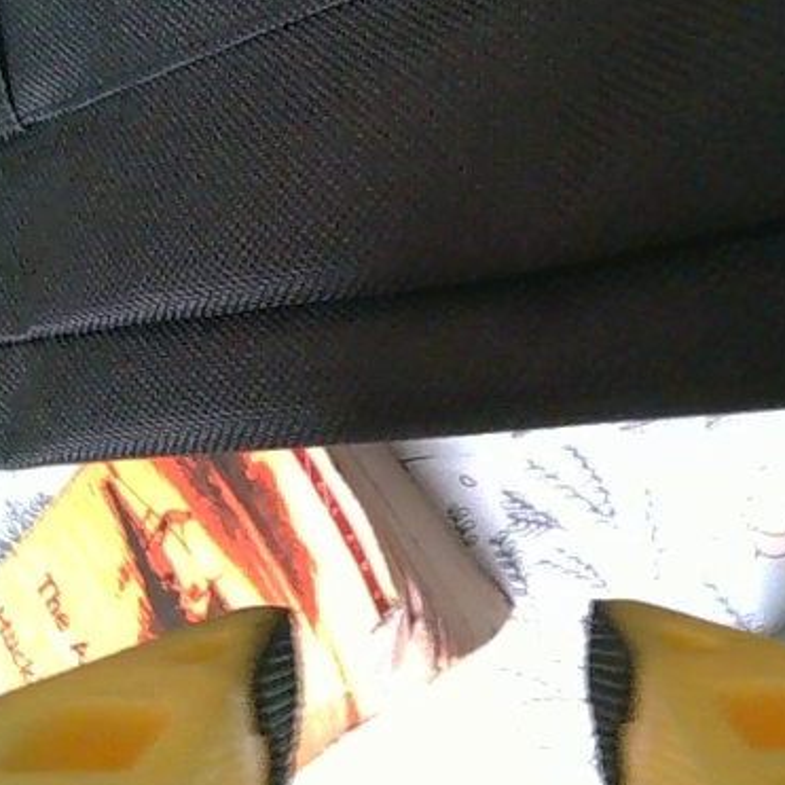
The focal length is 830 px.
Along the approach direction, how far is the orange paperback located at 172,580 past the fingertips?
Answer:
Around 97mm
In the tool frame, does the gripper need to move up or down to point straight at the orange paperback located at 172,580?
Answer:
Down
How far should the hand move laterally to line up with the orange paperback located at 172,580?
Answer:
68mm left
